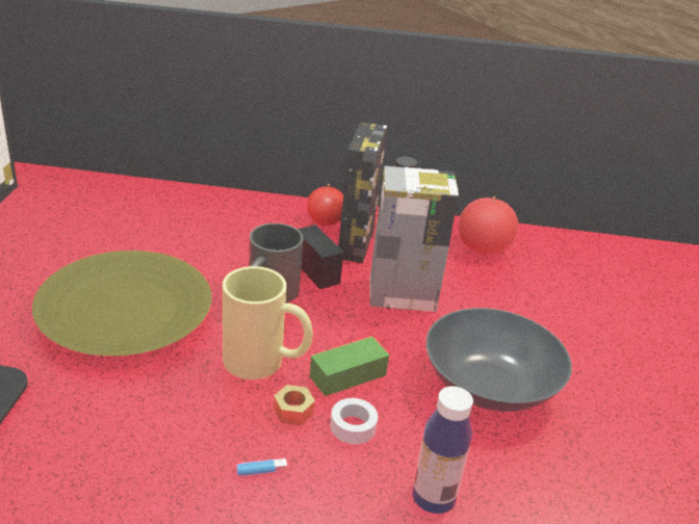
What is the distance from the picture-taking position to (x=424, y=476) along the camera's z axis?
0.76 metres

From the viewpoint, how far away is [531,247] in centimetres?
120.3

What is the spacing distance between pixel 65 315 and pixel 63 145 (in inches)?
25.97

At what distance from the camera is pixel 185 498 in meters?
0.76

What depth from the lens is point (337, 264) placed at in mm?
1059

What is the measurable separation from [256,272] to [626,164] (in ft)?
2.67

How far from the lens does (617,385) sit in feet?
3.16

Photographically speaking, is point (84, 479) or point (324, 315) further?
point (324, 315)

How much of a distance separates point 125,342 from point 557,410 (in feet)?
1.66

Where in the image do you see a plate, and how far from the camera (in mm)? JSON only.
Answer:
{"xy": [122, 303], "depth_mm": 997}

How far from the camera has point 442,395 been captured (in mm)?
724

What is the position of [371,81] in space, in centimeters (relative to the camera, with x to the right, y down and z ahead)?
(3.8, -31.4, 139.0)

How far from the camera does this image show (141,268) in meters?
1.05

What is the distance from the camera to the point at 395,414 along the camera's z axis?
34.87 inches

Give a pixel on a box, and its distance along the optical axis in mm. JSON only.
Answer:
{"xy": [361, 190], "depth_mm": 1064}

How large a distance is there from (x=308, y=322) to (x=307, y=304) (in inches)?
6.33

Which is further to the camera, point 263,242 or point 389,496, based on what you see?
point 263,242

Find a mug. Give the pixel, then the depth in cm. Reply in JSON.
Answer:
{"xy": [257, 322], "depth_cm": 86.4}

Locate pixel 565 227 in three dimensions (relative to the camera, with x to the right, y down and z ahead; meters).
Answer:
(0.401, -0.065, 1.512)

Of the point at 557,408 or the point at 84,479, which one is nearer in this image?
the point at 84,479
